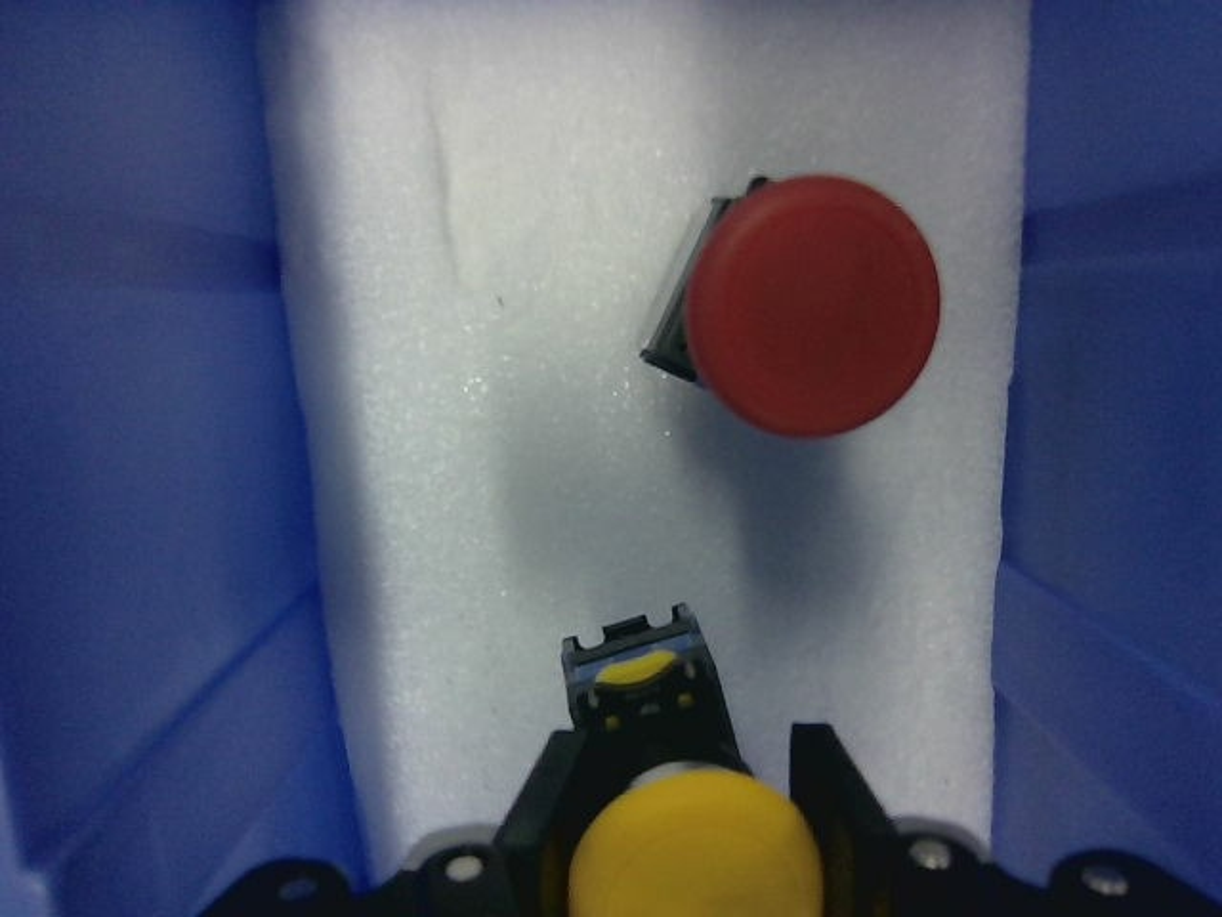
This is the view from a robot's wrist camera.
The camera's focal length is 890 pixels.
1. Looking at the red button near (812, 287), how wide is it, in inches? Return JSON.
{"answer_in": 1.4}
